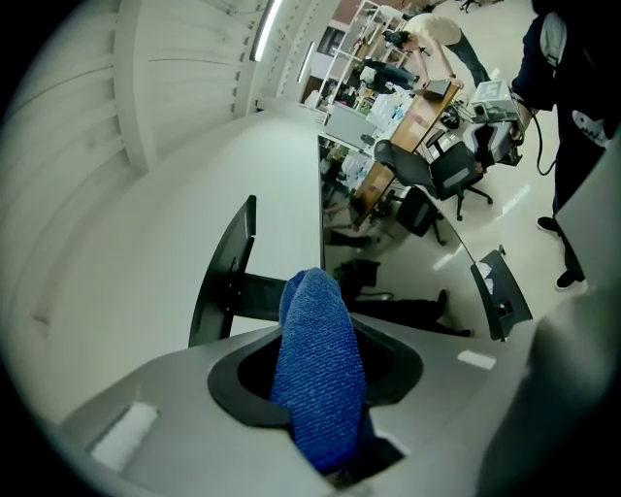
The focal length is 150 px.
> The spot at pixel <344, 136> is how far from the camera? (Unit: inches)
82.8 in.
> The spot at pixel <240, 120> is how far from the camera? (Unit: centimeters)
149.9 cm.
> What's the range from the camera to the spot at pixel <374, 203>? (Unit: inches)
68.1 in.
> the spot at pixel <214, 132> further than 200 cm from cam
No.
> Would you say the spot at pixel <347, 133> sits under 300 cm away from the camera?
Yes.
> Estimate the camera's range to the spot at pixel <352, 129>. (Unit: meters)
1.980 m.
